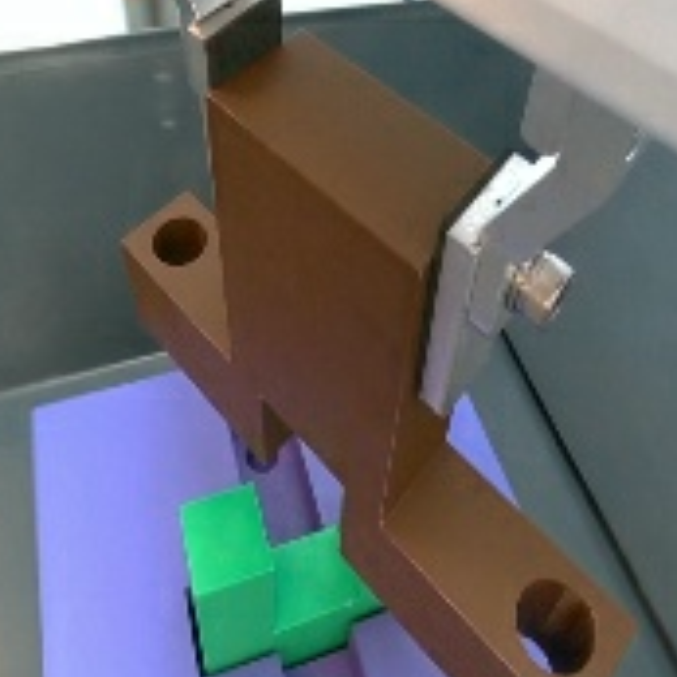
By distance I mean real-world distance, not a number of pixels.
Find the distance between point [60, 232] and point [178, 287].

About 0.191 metres

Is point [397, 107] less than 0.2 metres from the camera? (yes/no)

Yes

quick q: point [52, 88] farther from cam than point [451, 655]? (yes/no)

Yes

